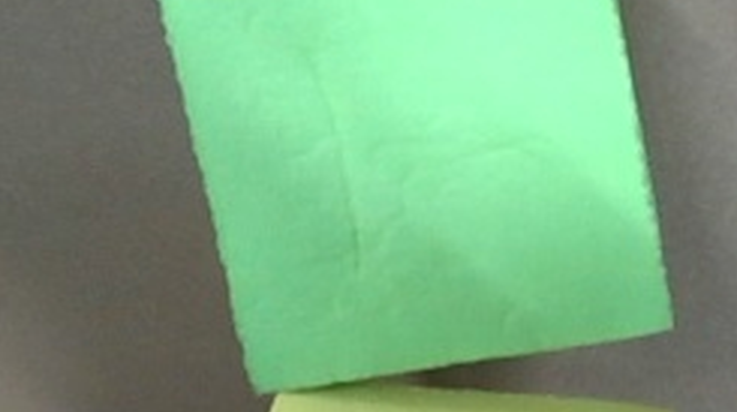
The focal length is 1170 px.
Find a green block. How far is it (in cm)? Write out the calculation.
Position in the image: (410, 172)
Opposite edges: (207, 186), (636, 108)
Apparent size = √((636 - 207)² + (186 - 108)²) = 436 px
Real size ≈ 5.9 cm
Depth = focal length · real size / apparent size = 1170 · 5.9 / 436 = 15.8 cm
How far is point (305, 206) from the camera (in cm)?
15.7
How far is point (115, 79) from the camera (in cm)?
21.6
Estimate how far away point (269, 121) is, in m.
0.16
